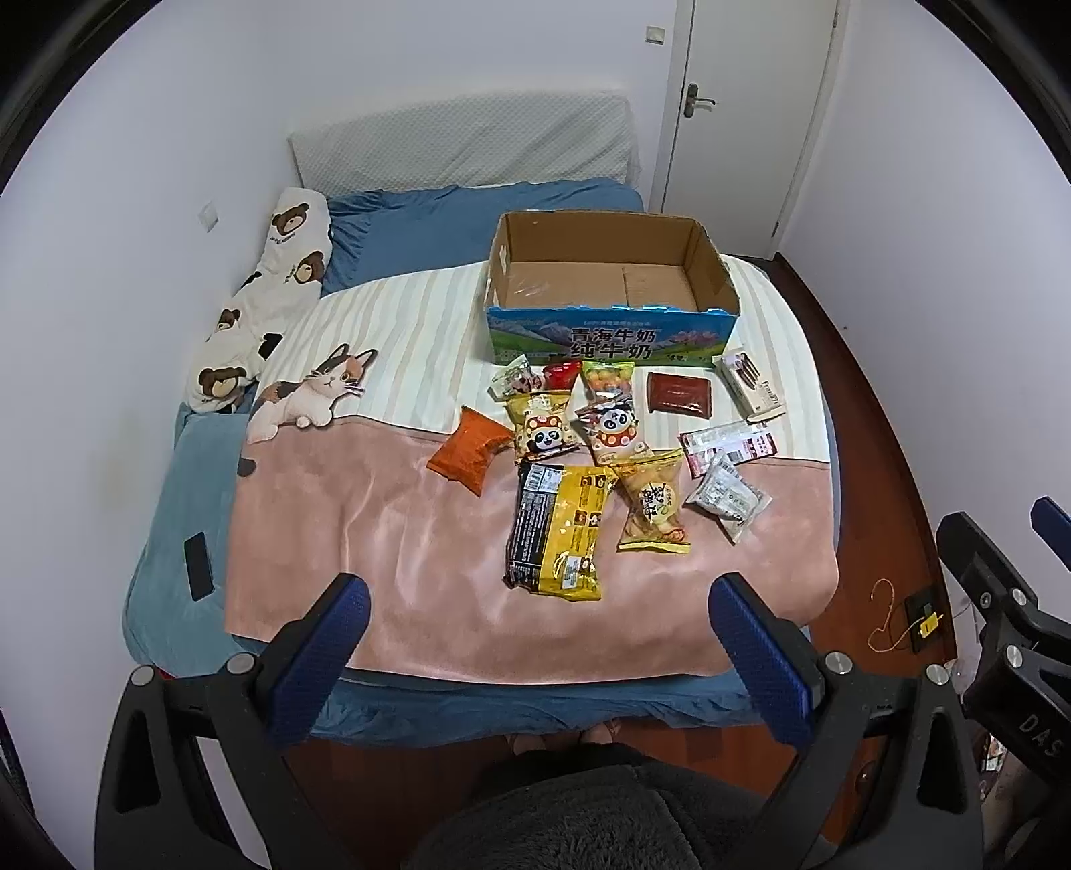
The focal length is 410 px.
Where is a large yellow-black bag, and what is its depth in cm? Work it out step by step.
Position in the image: (559, 533)
Edges: (550, 595), (568, 465)
Span in pixels = sqrt((568 - 550)**2 + (595 - 465)**2) = 131 px
Actual span ~ 14.4 cm
Distance = focal length * actual span / span in pixels = 410 * 14.4 / 131 = 45.1 cm
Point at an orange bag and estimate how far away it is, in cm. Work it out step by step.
Position in the image: (469, 450)
Edges: (452, 481), (492, 418)
Span in pixels = sqrt((492 - 452)**2 + (481 - 418)**2) = 75 px
Actual span ~ 8.6 cm
Distance = focal length * actual span / span in pixels = 410 * 8.6 / 75 = 47.0 cm
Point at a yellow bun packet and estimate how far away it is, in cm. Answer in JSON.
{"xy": [653, 502], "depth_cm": 42.1}
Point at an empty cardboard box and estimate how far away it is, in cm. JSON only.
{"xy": [606, 338], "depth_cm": 47.4}
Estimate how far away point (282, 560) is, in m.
0.428
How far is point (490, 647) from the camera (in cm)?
40.9
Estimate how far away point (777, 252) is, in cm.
199.9
